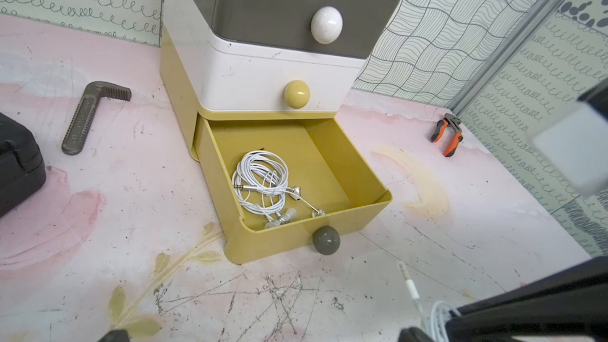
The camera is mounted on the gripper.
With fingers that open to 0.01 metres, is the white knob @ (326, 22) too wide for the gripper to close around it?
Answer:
yes
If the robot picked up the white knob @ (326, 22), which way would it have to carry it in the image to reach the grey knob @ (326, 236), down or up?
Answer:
down
